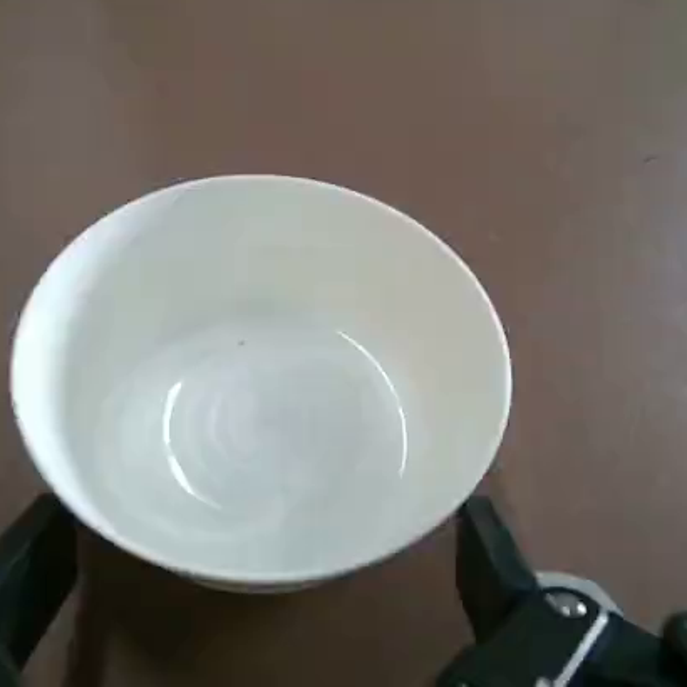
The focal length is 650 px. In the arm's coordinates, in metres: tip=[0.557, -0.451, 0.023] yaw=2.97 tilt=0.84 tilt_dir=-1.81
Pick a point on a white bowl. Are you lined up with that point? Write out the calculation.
White bowl: pixel (258, 384)
Spot straight below the gripper: (269, 516)
Offset right in the image ≈ -0.004 m
Offset up in the image ≈ 0.036 m
Image right, in the arm's axes = (cos(yaw), sin(yaw)) = (cos(2.97), sin(2.97)) = (-0.985, 0.171)
Image up, in the arm's axes = (-sin(yaw), cos(yaw)) = (-0.171, -0.985)
Move = offset right * image right + offset up * image up = -0.004 * (-0.985, 0.171) + 0.036 * (-0.171, -0.985) = (-0.002, -0.036) m
Target = tip + move = (0.557, -0.451) + (-0.002, -0.036) = (0.555, -0.487) m
Length of the move = sqrt((-0.002)^2 + (-0.036)^2) = 0.036 m
Lined up (within 0.02 m)? 0.036 >= 0.02, so no
